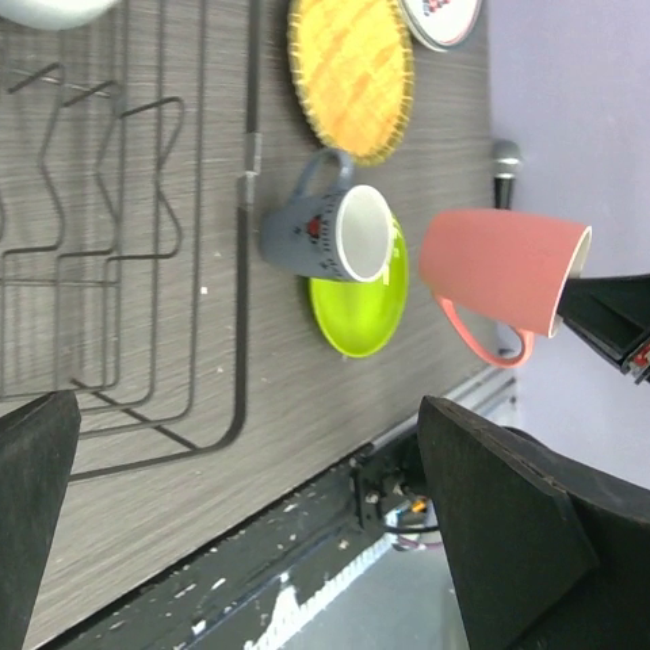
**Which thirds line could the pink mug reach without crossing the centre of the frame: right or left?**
right

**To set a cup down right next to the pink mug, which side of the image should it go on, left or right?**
right

